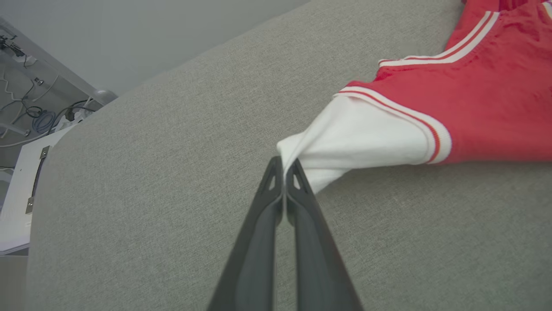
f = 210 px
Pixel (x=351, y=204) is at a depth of 19.4 centimetres.
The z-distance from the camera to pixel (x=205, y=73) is 30.9 centimetres.
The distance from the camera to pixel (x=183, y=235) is 20.8 centimetres.
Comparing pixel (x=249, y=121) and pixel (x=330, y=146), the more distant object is pixel (x=249, y=121).
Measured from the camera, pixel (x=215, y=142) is 24.5 centimetres away.
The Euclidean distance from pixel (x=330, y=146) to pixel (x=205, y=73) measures 25.8 centimetres.
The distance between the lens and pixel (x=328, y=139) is 12.3 centimetres.
